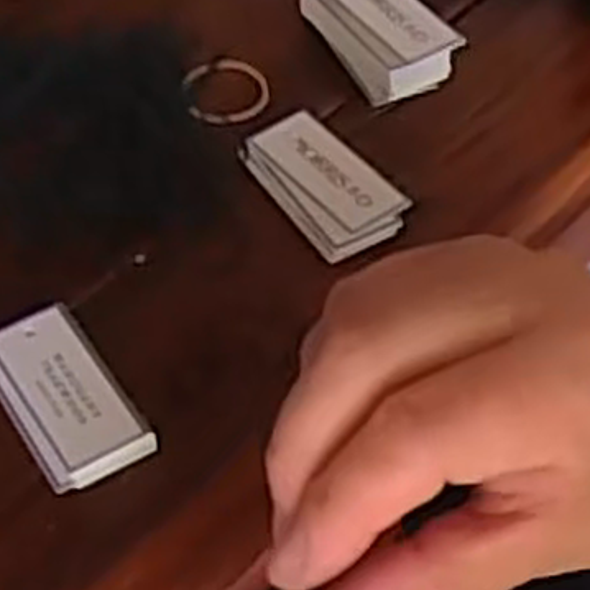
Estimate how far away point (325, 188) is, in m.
0.425
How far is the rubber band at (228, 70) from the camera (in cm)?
46.5
